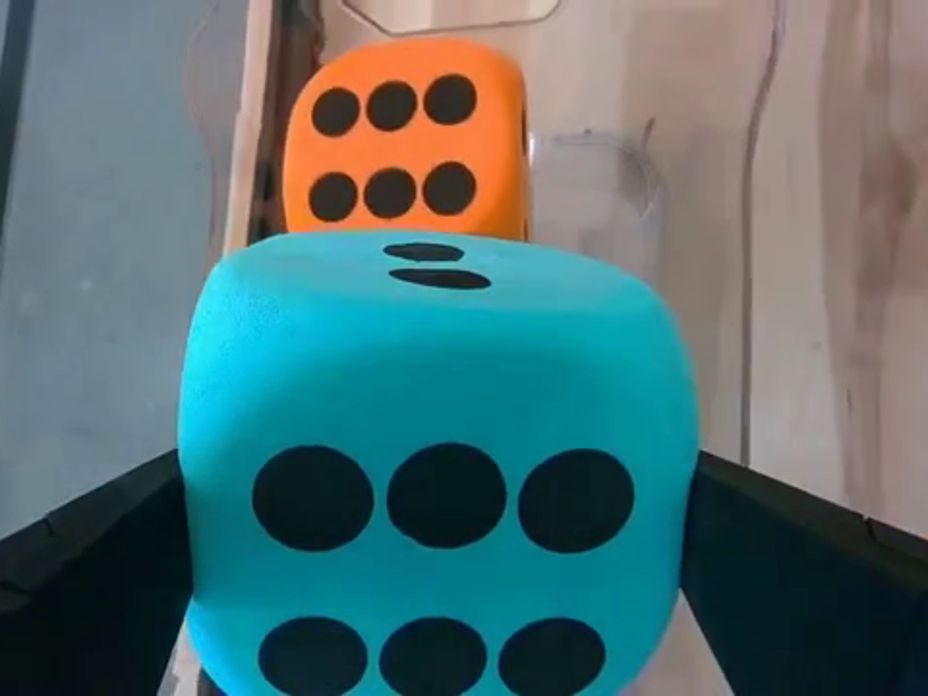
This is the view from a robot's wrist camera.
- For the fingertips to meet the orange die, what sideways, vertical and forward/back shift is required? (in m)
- 0.002 metres to the left, 0.046 metres up and 0.110 metres forward from the fingertips.
